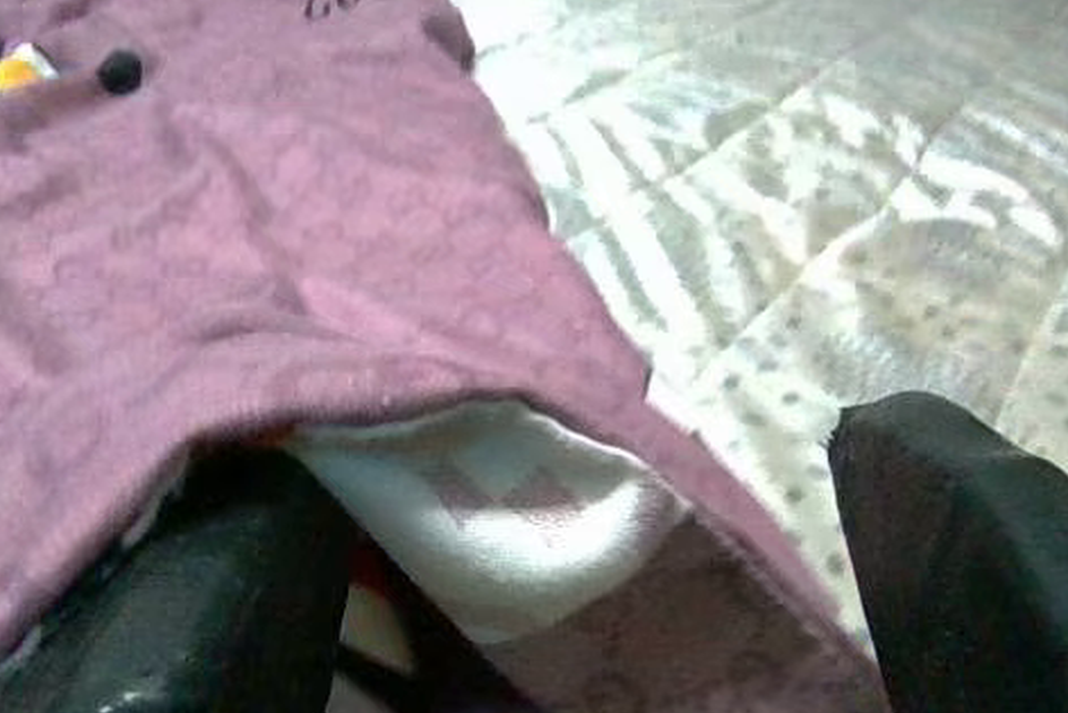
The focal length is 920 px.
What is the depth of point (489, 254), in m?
0.335
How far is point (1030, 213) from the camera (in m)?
0.471
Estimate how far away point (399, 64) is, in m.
0.518
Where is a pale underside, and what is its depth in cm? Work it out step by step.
Position in the image: (485, 514)
Endpoints: (399, 567), (551, 419)
Apparent size = sqrt((551 - 399)**2 + (567 - 419)**2) = 212 px
True size ~ 1.9 cm
Depth = focal length * true size / apparent size = 920 * 1.9 / 212 = 8.2 cm
